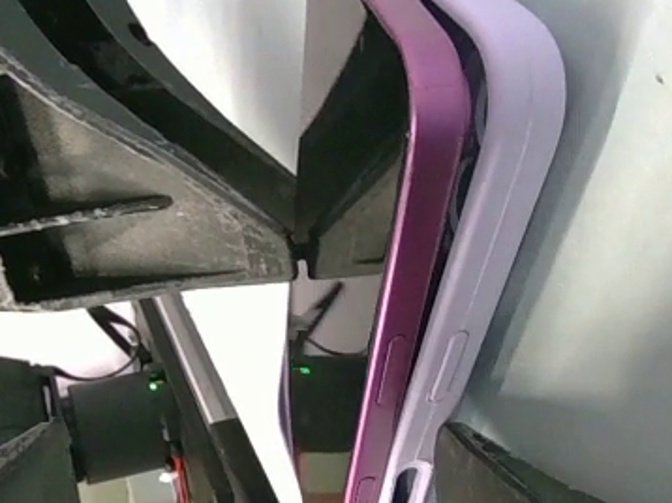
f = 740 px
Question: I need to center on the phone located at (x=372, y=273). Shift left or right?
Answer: right

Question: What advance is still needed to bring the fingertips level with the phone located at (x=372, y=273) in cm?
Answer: 1.0

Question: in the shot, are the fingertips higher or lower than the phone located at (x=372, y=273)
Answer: lower

